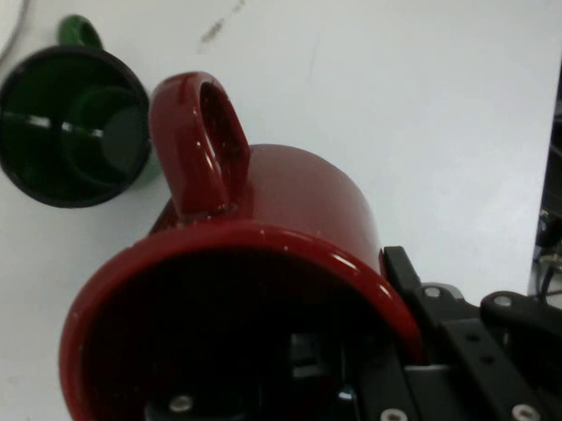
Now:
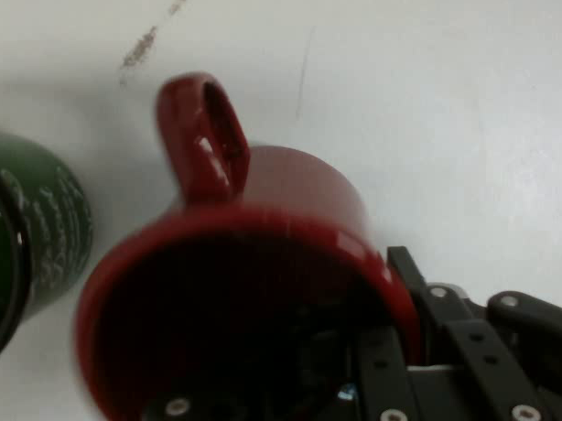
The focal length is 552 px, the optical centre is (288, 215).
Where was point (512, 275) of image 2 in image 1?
[440, 197]
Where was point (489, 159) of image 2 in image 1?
[429, 119]
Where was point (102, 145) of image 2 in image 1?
hidden
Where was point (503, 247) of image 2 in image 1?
[436, 178]
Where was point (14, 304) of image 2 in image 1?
[143, 160]
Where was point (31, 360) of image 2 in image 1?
[121, 230]
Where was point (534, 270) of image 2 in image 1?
[455, 194]
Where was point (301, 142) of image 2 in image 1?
[310, 99]
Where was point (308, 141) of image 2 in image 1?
[315, 99]
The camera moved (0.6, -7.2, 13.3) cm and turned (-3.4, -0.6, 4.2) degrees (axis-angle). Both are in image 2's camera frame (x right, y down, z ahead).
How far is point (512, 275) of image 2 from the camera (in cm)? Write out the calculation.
Match in image 1: (440, 197)
Lens distortion: small
Without the rotation = (440, 197) rotated by (3.4, 0.6, -4.2) degrees = (444, 153)
Disparity in y = 153 − 275 = -122 px
Pixels from centre = 153 − 215 = -62 px
Depth = (focal length × move down − pixels from centre × move ahead) / disparity = (552 × (-7.2) − (-62) × 13.3) / (-122) = (-3974.4 − (-824.6)) / (-122) = -3149.8 / (-122) = 25.8 cm
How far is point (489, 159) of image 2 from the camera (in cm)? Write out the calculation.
Match in image 1: (429, 119)
Lens distortion: small
Without the rotation = (429, 119) rotated by (3.4, 0.6, -4.2) degrees = (428, 74)
Disparity in y = 74 − 159 = -85 px
Pixels from centre = 74 − 215 = -141 px
Depth = (focal length × move down − pixels from centre × move ahead) / disparity = (552 × (-7.2) − (-141) × 13.3) / (-85) = (-3974.4 − (-1875.3)) / (-85) = -2099.1 / (-85) = 24.7 cm
